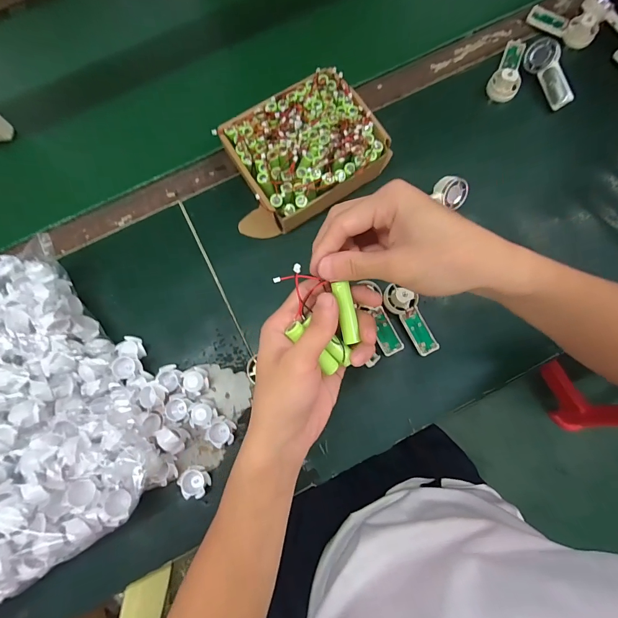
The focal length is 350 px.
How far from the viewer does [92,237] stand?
0.47m

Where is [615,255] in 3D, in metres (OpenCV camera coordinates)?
(0.402, -0.071, 0.461)

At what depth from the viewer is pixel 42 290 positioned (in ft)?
1.29

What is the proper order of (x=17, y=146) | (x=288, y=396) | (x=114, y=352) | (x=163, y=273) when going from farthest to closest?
(x=17, y=146), (x=163, y=273), (x=114, y=352), (x=288, y=396)

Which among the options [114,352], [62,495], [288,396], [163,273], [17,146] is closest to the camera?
[288,396]

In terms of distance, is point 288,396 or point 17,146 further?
point 17,146

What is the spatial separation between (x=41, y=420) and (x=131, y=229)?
0.25 metres

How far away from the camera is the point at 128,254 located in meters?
0.46

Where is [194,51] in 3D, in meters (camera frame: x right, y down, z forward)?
(-0.215, -0.485, 0.660)

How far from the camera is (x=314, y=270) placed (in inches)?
10.25

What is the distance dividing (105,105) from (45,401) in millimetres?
497

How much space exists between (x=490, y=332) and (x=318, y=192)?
10.62 inches

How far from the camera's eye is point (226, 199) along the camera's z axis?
1.569ft

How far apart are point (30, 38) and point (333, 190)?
57.1 centimetres

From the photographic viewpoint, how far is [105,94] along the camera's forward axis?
591mm

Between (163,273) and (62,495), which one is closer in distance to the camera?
(62,495)

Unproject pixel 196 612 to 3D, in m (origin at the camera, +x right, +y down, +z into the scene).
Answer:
(-0.088, 0.238, 0.275)

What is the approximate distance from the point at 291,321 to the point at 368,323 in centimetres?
5.9

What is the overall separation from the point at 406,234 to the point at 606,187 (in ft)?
1.39

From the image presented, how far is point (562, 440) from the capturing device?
101.8 centimetres

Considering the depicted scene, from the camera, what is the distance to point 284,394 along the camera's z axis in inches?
9.60

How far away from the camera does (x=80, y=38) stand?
57.2 centimetres

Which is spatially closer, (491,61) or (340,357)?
(340,357)
